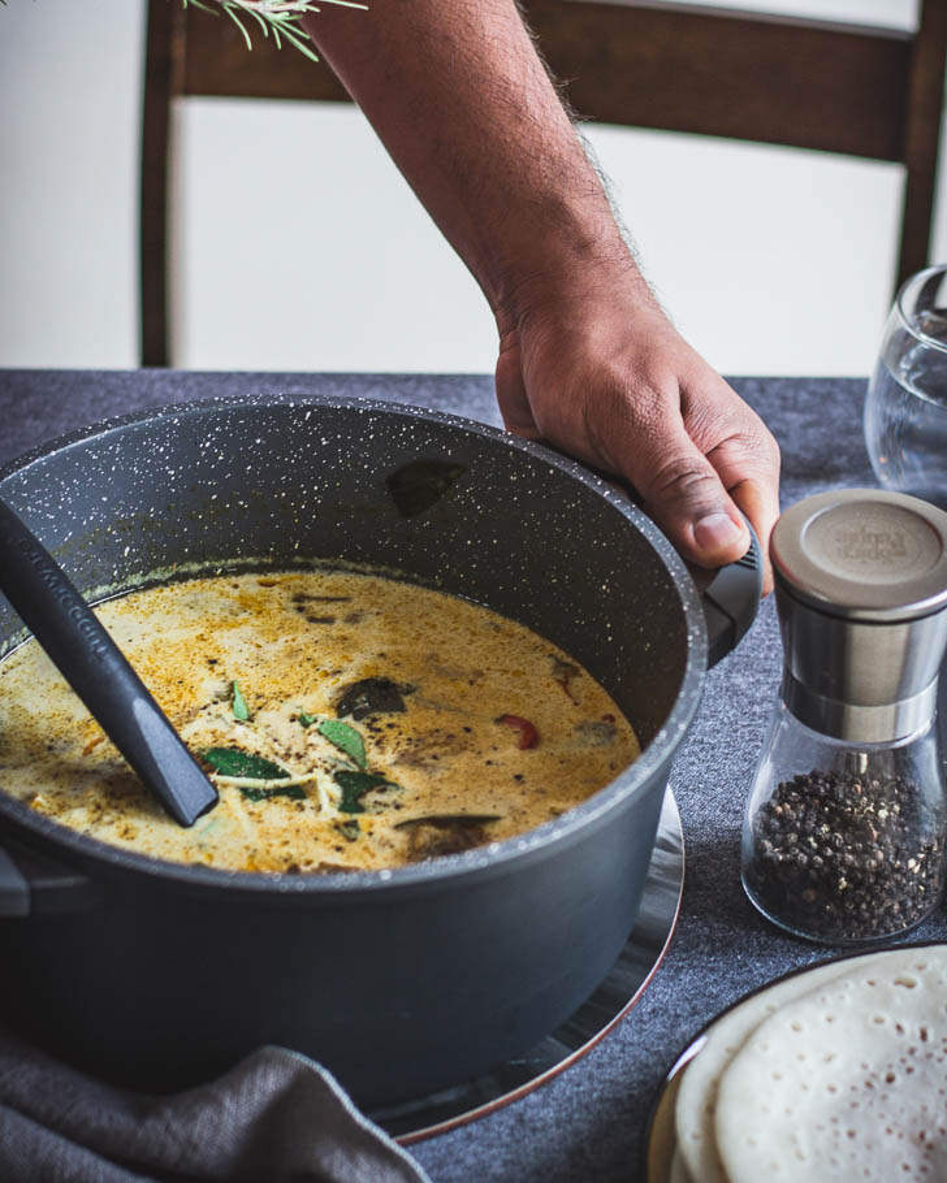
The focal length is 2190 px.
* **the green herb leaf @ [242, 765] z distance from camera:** 0.804 m
